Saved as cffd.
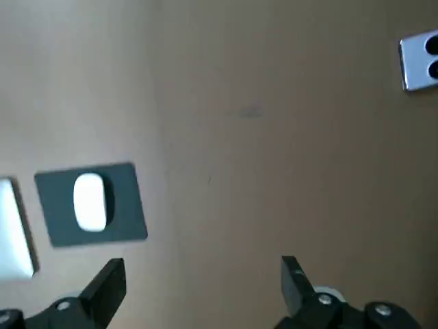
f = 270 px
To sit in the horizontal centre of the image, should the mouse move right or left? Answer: right
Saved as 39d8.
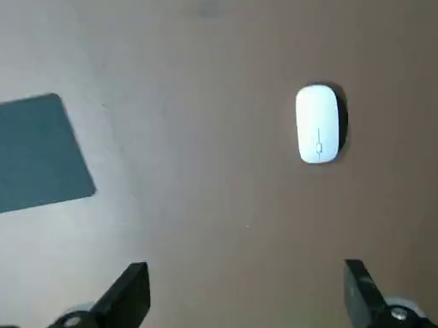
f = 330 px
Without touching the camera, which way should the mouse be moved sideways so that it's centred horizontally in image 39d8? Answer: left
